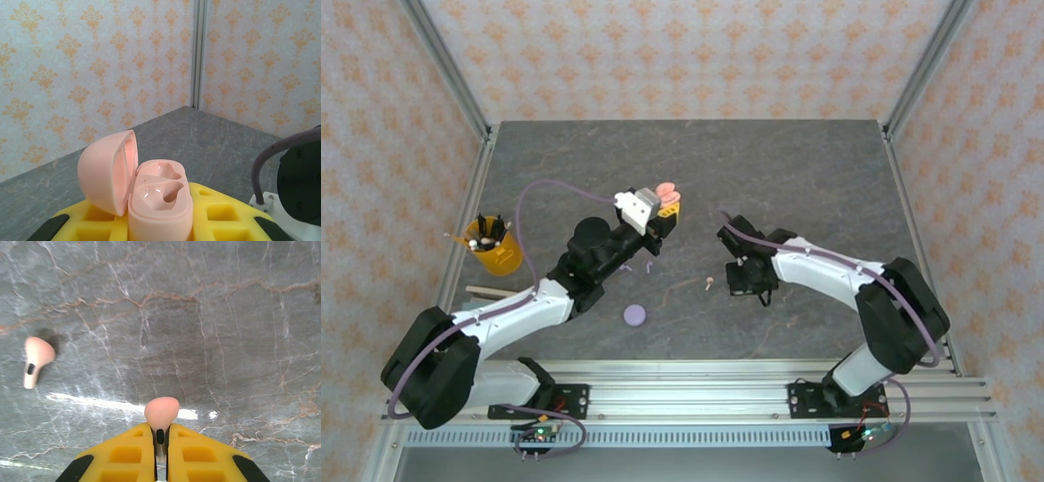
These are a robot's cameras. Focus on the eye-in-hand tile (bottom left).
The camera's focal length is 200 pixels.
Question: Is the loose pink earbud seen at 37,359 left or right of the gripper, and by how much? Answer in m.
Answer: 0.067m left.

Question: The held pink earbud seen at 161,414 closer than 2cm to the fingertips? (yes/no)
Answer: Yes.

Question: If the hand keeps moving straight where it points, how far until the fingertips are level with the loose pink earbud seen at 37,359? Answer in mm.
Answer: 25mm.

